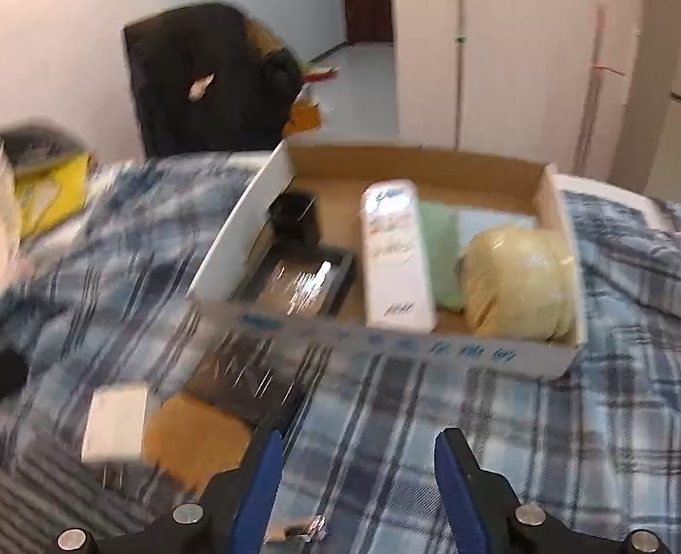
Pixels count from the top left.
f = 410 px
Give me the direct distance from pixel [626, 345] to pixel [261, 188]. In m, please. No need to be exact.
=> approx 0.30m
0.1m: is pixel [626, 345] farther than that from the camera? Yes or no?
=> yes
farther from camera: pixel [615, 474] or pixel [261, 188]?
=> I'd go with pixel [261, 188].
